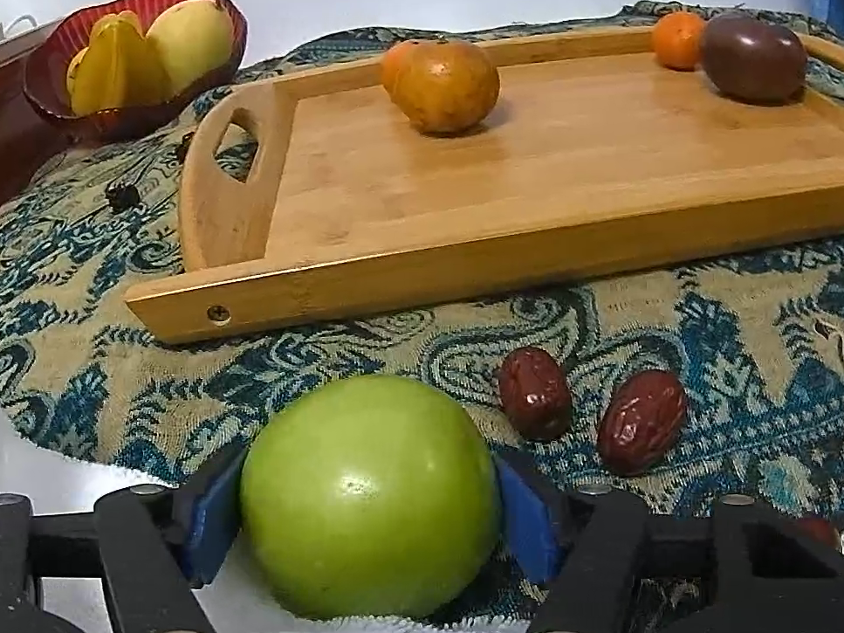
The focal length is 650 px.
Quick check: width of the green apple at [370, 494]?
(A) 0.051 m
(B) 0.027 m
A
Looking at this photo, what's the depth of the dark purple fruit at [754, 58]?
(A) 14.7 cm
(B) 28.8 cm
B
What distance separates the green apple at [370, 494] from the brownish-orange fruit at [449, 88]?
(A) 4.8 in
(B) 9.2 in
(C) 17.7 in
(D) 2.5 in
B
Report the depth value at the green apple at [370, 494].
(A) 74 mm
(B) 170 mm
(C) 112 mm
C
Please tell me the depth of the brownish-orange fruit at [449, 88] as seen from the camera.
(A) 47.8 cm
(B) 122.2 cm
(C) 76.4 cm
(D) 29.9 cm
D
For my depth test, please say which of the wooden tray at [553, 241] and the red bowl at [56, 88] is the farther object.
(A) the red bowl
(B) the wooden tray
A
